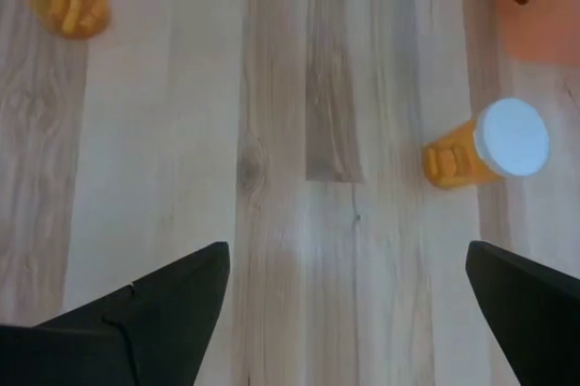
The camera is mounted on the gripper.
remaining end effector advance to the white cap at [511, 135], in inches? 3.7 in
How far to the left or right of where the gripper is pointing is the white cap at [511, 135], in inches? right 3.9 in
